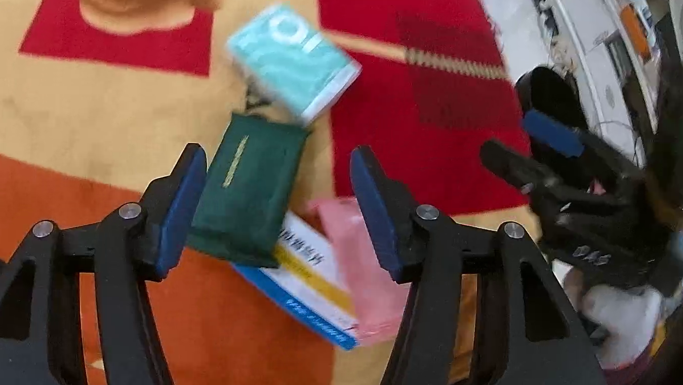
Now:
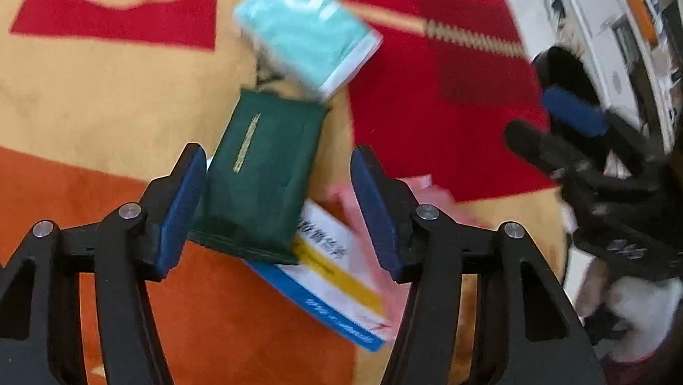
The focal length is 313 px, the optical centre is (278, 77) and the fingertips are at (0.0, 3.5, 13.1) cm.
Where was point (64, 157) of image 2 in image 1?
[68, 169]
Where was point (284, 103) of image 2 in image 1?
[271, 127]
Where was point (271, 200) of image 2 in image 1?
[256, 212]
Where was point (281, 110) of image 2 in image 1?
[267, 133]
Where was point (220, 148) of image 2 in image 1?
[212, 167]
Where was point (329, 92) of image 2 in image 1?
[311, 117]
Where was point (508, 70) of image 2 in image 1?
[488, 93]
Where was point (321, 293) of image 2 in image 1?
[300, 295]
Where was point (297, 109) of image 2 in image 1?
[281, 132]
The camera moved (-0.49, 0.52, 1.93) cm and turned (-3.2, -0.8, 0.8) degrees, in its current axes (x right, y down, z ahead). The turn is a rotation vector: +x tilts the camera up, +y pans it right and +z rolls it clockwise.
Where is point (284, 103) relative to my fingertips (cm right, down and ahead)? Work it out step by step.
Match in image 1: (271, 127)
Lens distortion: small
With the camera's turn undone = (271, 127) rotated by (3.2, 0.8, -0.8) degrees = (276, 109)
Disparity in x = 276 − 284 = -8 px, too small to triangulate
Depth ≈ 16.0 cm
Right of the camera = (x − centre x) × depth ÷ focal length = (284 − 278) × 16.0 ÷ 313 = 0.3 cm
Down from the camera = (y − centre y) × depth ÷ focal length = (103 − 77) × 16.0 ÷ 313 = 1.3 cm
Offset = (right, down, depth) − fingertips = (0.3, 1.3, 16.0) − (0.0, 3.5, 13.1) = (0.3, -2.2, 2.9) cm
Is that point where the fingertips would close? no
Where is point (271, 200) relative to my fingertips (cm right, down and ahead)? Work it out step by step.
Match in image 1: (256, 212)
Lens distortion: small
With the camera's turn undone = (256, 212) rotated by (3.2, 0.8, -0.8) degrees = (263, 192)
Disparity in x = 263 − 271 = -8 px, too small to triangulate
Depth ≈ 12.5 cm
Right of the camera ≈ -0.3 cm
Down from the camera ≈ 5.2 cm
Offset = (right, down, depth) − fingertips = (-0.3, 5.2, 12.5) − (0.0, 3.5, 13.1) = (-0.3, 1.7, -0.6) cm
Is that point where the fingertips would close? maybe
